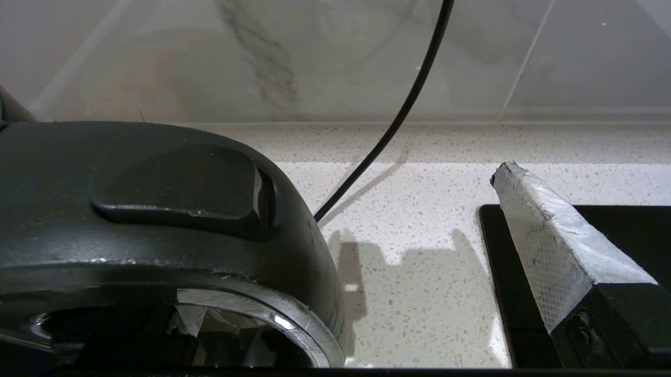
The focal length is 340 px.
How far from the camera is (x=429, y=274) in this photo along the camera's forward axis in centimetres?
28.5

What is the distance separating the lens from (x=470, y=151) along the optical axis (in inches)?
13.44

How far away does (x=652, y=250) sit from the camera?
0.944 feet

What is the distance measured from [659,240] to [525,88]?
177 millimetres

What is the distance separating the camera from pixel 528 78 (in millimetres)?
286

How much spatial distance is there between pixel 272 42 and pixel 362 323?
23.5 cm

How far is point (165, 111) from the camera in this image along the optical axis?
1.116 feet

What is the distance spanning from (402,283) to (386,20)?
207 mm

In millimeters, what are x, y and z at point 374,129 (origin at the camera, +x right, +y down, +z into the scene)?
(39, -64, 339)

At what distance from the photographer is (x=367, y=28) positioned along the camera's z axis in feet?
0.851

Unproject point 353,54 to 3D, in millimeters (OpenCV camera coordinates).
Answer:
(15, -114, 279)

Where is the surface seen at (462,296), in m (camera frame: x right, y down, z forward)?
(0.103, 0.083, 0.274)

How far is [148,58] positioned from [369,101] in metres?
0.197

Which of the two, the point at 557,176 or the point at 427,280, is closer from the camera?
the point at 427,280

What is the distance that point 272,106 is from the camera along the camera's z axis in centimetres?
32.8

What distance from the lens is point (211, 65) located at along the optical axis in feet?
0.961

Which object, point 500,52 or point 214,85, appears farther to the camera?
point 214,85

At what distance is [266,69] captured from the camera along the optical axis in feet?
0.969

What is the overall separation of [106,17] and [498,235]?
36.8 centimetres

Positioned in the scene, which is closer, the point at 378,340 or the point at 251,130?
the point at 378,340

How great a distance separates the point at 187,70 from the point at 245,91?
5.2 cm
